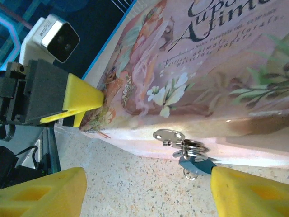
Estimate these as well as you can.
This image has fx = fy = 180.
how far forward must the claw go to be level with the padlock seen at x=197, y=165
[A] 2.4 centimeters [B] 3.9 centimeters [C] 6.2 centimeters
B
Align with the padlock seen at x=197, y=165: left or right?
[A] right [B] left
A
